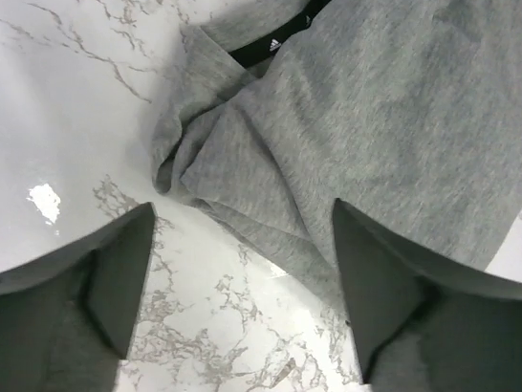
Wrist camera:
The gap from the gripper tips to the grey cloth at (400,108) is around 0.126 m.
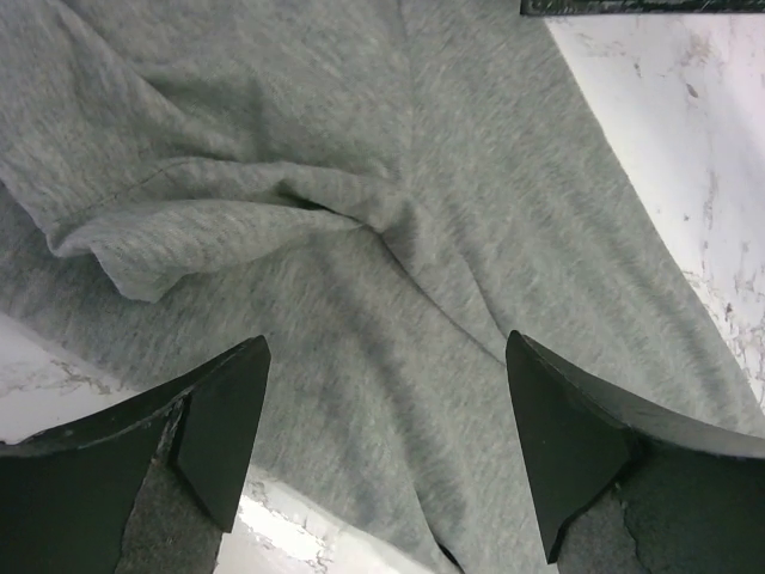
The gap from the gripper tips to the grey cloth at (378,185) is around 0.062 m.
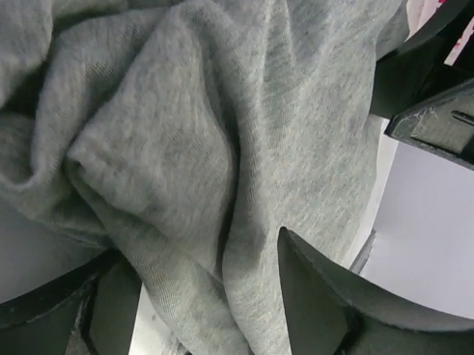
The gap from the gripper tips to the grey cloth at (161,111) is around 0.072 m.
